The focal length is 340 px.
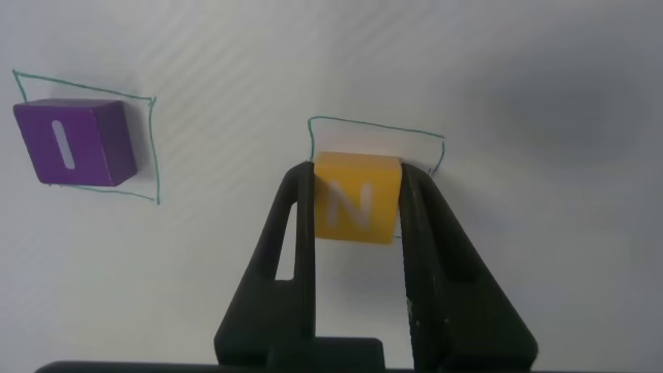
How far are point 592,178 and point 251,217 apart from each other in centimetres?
13.5

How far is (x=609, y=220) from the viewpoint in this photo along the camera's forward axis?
134 mm

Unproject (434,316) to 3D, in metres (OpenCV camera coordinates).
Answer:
(0.024, 0.029, 0.076)

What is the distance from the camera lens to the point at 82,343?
178mm

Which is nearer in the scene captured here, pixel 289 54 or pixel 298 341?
pixel 298 341

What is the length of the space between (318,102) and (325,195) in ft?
0.110

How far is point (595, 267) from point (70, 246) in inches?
9.16

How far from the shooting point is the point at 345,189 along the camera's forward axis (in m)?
0.119

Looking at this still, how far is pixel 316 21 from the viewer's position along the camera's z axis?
0.110m

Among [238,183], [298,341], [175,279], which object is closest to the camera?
[298,341]

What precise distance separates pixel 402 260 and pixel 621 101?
9.8cm

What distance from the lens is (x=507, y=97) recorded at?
117 millimetres

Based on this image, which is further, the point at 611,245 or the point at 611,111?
the point at 611,245

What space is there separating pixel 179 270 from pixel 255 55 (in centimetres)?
10.3

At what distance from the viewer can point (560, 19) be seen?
0.347 feet

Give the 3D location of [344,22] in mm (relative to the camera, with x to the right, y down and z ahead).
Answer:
(5, -55, 109)

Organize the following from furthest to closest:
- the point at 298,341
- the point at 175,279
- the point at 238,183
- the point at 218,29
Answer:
the point at 175,279
the point at 238,183
the point at 218,29
the point at 298,341

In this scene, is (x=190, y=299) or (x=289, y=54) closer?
(x=289, y=54)

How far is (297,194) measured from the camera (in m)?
0.108

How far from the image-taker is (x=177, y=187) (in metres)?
0.137

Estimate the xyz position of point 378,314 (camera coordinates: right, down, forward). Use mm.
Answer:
(24, 59, 160)

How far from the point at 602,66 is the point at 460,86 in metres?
0.046

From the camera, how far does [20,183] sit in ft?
0.458
